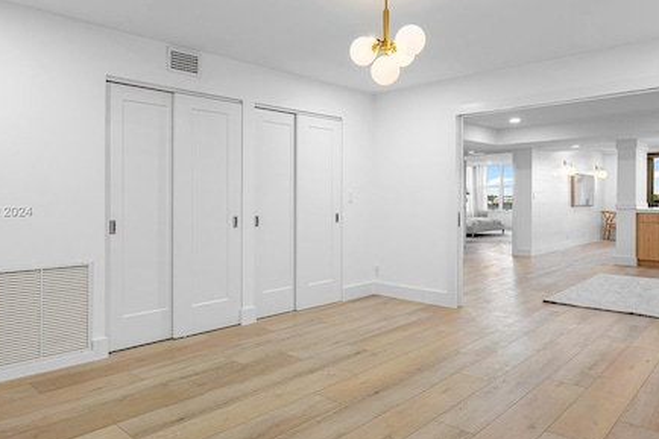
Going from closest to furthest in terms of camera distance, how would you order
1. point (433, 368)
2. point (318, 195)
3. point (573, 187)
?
point (433, 368)
point (318, 195)
point (573, 187)

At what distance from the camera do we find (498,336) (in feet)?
13.9

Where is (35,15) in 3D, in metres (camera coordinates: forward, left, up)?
(3.34, 2.09, 1.45)

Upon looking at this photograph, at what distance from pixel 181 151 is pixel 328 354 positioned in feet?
7.11

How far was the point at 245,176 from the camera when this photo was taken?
469 cm

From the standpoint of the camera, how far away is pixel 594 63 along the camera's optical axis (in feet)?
14.2

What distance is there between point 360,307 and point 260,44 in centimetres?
294

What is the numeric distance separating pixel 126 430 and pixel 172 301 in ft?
5.70

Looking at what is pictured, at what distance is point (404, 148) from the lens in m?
5.73

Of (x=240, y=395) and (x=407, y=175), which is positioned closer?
(x=240, y=395)

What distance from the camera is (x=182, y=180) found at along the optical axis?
4217mm

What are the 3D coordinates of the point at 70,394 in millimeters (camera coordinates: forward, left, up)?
(2984, 1626, -1095)

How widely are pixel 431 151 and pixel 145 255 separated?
329cm

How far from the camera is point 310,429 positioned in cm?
252

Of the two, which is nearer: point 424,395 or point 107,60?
point 424,395

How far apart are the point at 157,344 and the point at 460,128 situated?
151 inches

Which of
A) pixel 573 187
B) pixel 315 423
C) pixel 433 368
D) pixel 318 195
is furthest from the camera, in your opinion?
pixel 573 187

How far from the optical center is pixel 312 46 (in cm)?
416

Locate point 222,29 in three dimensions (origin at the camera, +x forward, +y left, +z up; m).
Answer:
(3.76, 0.85, 1.51)

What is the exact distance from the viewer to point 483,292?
627cm

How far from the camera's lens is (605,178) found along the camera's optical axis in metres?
14.3

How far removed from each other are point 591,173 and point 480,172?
13.2ft
